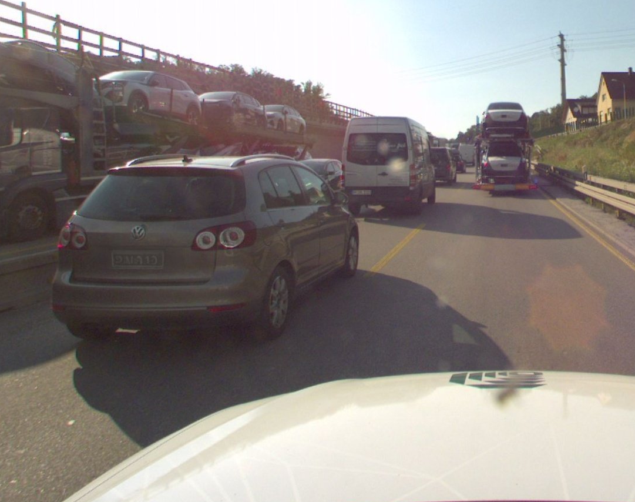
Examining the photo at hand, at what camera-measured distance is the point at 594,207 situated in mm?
15107

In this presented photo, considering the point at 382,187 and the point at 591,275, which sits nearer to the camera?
the point at 591,275

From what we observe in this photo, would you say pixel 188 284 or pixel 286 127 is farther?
pixel 286 127

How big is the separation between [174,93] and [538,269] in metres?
13.1

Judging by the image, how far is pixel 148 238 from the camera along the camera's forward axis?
4498mm

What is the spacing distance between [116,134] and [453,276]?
10281 millimetres

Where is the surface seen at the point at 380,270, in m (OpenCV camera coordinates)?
(0.92, 0.28, 8.15)

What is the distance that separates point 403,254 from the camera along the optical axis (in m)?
9.36

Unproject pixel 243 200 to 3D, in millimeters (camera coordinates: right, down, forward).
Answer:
(-545, -415, 5016)

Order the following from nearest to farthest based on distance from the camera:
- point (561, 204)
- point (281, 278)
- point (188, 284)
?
point (188, 284) < point (281, 278) < point (561, 204)

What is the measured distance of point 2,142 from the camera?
467 inches

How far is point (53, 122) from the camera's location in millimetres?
13169

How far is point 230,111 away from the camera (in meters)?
21.0

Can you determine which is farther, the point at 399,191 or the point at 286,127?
the point at 286,127

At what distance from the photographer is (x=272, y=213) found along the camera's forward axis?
5340 millimetres

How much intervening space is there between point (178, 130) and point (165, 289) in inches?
541

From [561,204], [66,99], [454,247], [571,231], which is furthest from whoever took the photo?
[561,204]

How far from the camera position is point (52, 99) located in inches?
508

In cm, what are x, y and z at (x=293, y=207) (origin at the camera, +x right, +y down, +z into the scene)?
(-18, -42, 578)

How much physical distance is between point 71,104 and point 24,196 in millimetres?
2118

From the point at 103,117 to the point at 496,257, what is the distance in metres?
9.68

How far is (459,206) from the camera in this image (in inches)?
694

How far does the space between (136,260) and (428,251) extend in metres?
5.63
